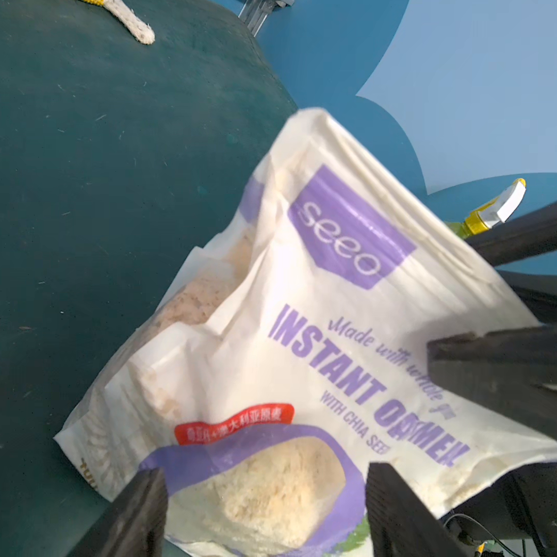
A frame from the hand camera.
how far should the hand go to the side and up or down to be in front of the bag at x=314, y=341 right: 0.015 m and up: 0.021 m
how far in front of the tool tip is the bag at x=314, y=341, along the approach 0.026 m
